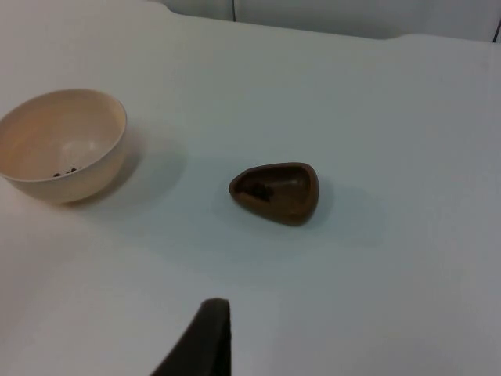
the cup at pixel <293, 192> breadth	0.092 m.
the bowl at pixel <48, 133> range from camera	0.563 m.
